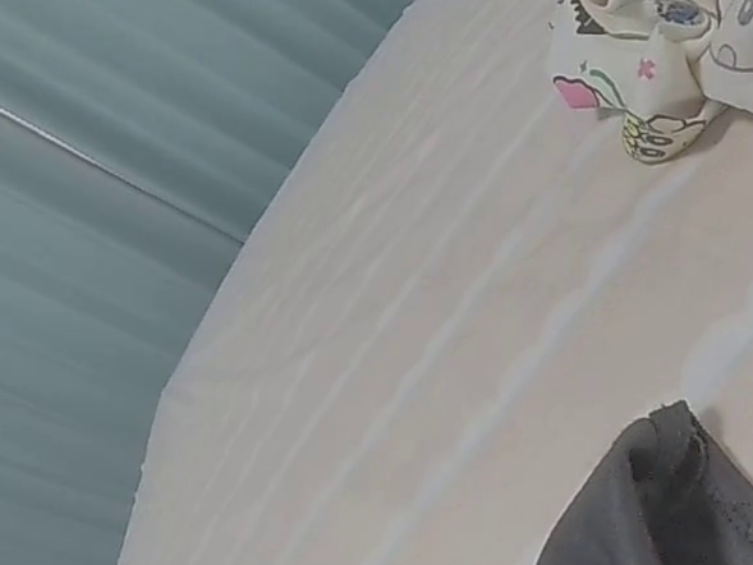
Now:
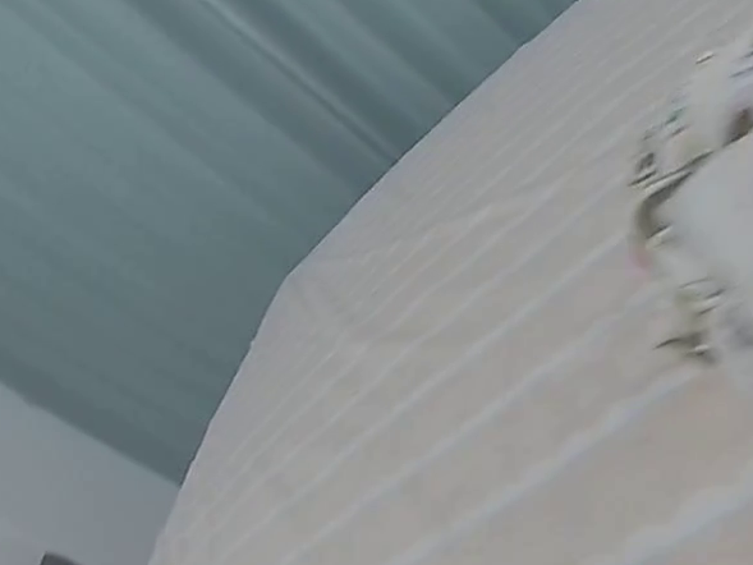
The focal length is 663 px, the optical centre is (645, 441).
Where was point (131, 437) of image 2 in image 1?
out of view
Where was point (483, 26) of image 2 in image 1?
[304, 82]
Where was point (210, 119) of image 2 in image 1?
[48, 251]
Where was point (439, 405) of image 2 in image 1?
[366, 382]
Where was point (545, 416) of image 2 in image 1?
[508, 310]
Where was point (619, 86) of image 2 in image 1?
[475, 36]
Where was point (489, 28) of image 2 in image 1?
[310, 83]
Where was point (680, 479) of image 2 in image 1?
[734, 261]
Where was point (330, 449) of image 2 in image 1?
[249, 501]
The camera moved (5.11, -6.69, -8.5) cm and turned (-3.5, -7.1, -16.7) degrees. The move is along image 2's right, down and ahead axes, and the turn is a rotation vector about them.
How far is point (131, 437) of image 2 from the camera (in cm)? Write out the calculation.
In image 1: out of view, so can't triangulate
Depth by eye ≈ 204.8 cm
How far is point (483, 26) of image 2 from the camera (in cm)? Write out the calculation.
In image 1: (304, 82)
Lens distortion: too large to triangulate
Depth by eye ≈ 133.8 cm
